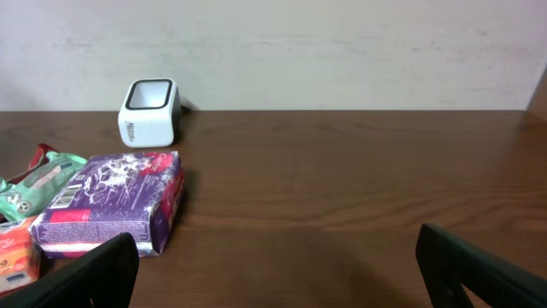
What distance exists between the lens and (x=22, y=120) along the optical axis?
0.59m

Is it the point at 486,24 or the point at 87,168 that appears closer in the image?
the point at 87,168

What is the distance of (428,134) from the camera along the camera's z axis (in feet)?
1.67

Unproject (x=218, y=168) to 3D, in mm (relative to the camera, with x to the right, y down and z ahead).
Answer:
(-80, 24, 423)

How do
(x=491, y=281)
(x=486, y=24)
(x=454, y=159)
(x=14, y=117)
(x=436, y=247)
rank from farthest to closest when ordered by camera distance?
1. (x=14, y=117)
2. (x=486, y=24)
3. (x=454, y=159)
4. (x=436, y=247)
5. (x=491, y=281)

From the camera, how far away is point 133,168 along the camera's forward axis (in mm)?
315

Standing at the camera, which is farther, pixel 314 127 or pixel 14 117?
pixel 14 117

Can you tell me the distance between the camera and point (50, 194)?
33.5cm

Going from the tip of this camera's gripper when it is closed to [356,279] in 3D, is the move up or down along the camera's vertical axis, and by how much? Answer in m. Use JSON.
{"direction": "down", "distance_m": 0.085}

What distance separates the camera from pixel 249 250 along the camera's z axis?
0.963ft

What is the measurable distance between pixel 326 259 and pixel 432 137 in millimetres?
348

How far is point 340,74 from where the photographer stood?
0.57 meters

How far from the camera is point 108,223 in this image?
10.39 inches

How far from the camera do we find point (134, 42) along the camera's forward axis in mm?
544

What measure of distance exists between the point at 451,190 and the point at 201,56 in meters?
0.49

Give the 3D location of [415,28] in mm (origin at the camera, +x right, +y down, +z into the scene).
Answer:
(276, -236, 524)

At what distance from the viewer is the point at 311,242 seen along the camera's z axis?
30.1 centimetres

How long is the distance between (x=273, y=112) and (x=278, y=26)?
171mm

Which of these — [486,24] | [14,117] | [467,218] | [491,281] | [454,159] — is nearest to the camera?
[491,281]

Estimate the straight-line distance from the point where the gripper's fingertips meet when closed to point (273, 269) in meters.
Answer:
0.20

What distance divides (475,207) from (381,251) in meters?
0.15

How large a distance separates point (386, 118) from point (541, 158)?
247 mm

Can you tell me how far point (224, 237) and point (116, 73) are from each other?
1.517 feet

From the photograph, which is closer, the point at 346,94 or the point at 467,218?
the point at 467,218

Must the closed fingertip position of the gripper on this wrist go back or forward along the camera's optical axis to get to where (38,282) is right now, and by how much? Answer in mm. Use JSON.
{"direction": "back", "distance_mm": 30}

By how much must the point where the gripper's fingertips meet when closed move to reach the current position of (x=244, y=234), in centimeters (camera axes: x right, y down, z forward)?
(-3.0, 5.7, 21.7)

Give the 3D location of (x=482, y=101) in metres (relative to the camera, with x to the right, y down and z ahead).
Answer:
(0.459, -0.112, 0.596)
